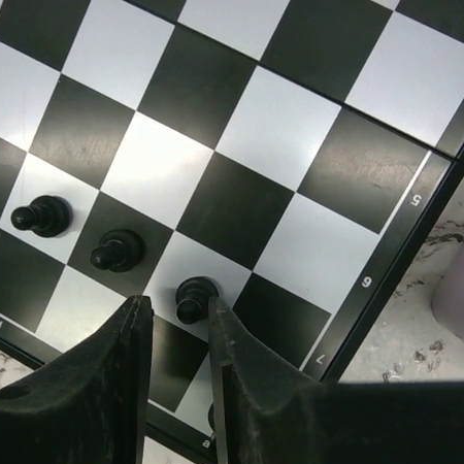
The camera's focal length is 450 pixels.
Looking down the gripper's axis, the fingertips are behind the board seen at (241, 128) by 5 centimetres.
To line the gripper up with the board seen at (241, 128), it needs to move 2 centimetres right.
